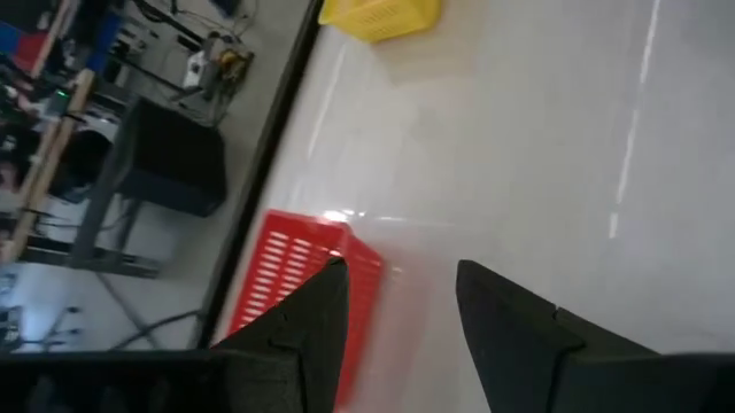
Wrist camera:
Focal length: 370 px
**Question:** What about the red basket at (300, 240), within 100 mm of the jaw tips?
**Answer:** Nope.

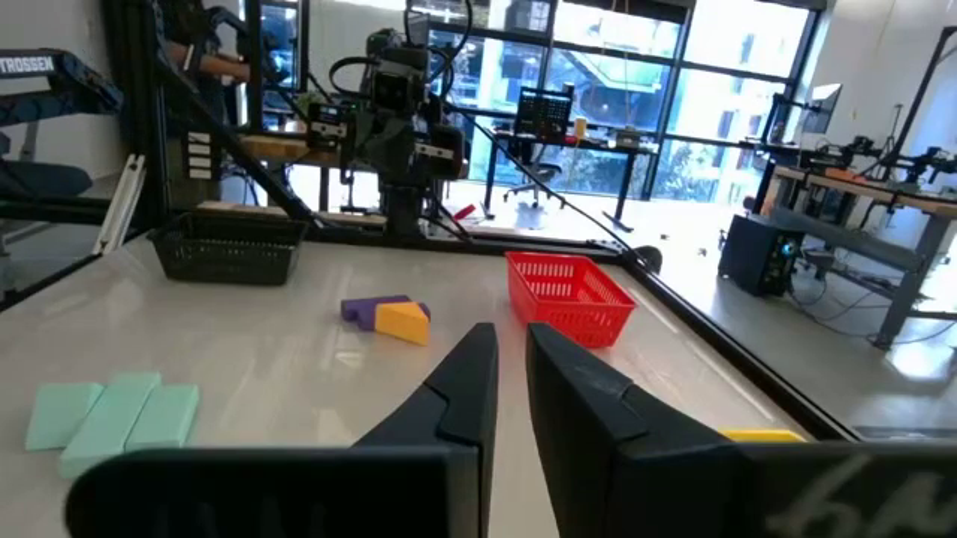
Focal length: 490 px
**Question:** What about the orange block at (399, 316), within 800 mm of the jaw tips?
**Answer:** Yep.

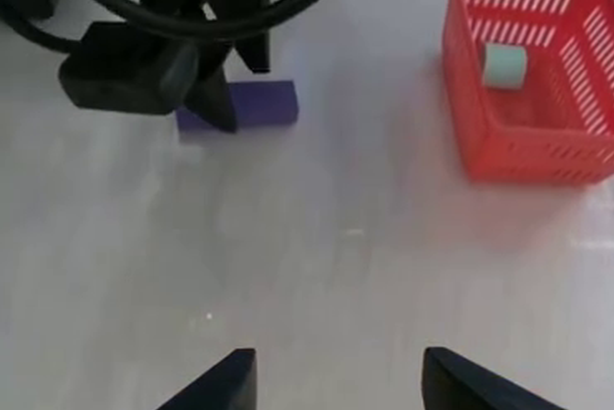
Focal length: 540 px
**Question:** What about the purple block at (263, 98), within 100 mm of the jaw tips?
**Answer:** Nope.

